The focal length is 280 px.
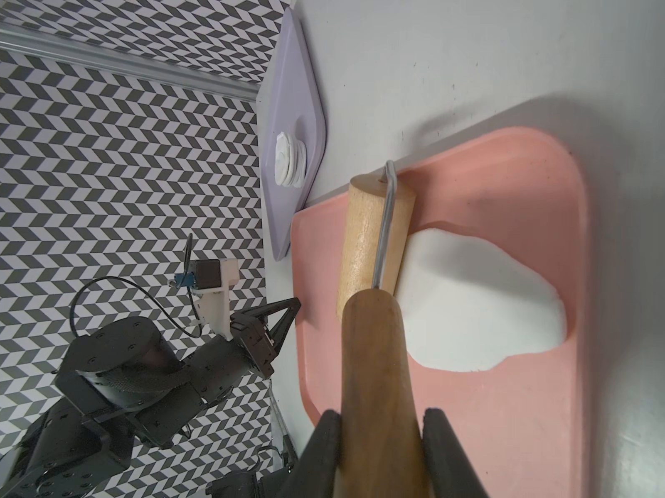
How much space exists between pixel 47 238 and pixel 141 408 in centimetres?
52.6

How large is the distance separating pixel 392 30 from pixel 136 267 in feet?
2.311

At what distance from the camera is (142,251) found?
26.90 inches

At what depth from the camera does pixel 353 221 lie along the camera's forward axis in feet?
0.585

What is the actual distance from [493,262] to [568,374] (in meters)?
0.052

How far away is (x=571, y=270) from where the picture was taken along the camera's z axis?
0.323 feet

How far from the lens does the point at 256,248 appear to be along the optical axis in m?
0.787

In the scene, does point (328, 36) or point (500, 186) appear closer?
point (500, 186)

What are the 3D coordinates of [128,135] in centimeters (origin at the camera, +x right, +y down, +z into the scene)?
(-42.5, -22.2, 65.1)

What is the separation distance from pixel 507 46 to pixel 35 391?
0.917 metres

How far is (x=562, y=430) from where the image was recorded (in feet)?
0.342

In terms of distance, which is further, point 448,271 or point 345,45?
point 345,45

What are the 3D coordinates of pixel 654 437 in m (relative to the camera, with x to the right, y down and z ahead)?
(0.107, 0.059, 0.079)

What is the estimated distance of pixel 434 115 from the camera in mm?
164

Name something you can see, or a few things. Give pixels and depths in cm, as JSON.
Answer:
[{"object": "pink tray", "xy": [510, 431], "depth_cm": 12.6}, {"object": "dough", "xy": [479, 311], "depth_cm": 13.4}]

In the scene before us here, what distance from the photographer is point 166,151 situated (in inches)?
26.81

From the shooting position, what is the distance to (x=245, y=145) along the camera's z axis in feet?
2.450

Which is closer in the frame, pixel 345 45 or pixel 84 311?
pixel 345 45
